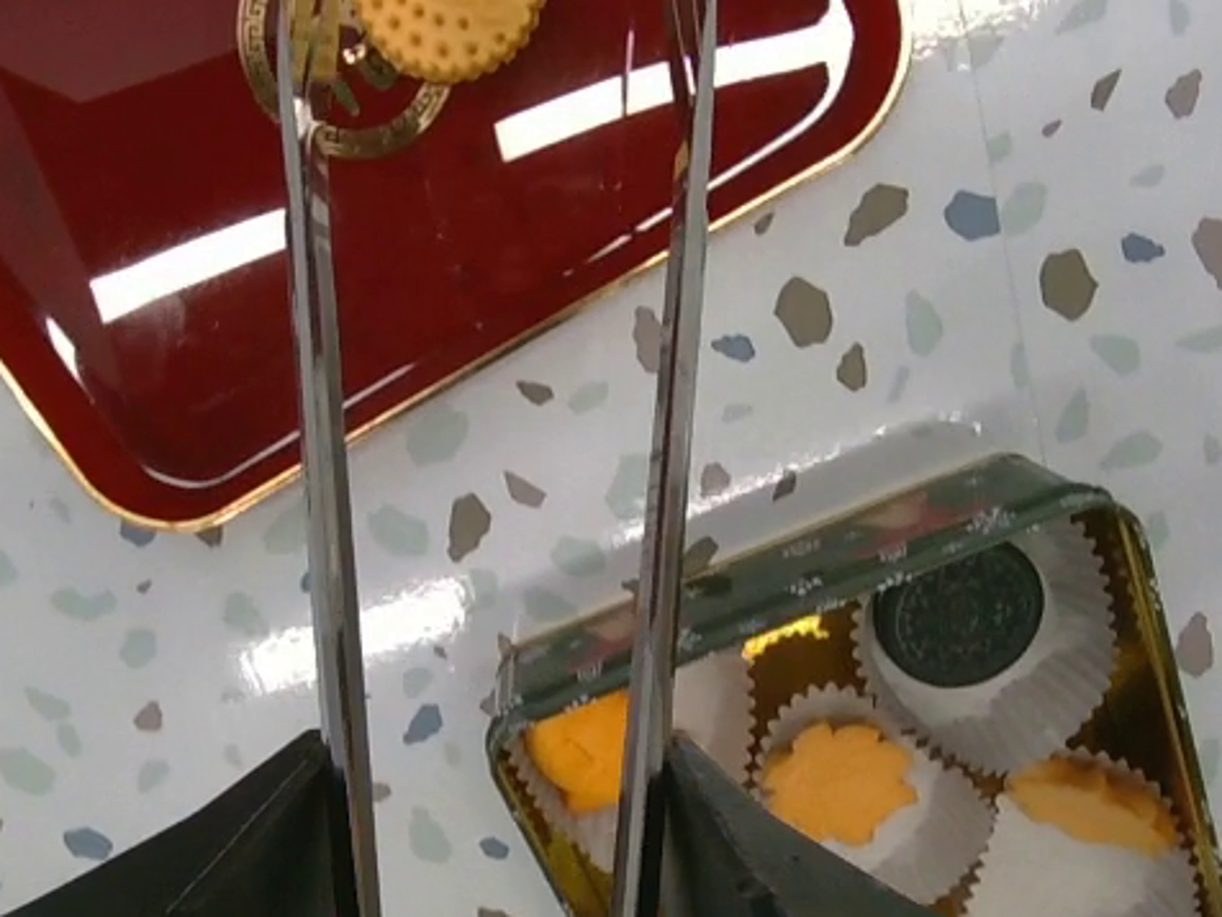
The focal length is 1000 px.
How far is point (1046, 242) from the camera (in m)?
0.264
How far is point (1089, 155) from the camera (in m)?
0.257
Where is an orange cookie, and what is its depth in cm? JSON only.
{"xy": [447, 21], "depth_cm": 23.6}
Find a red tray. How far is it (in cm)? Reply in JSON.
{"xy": [60, 127], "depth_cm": 25.5}
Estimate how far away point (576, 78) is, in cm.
25.0
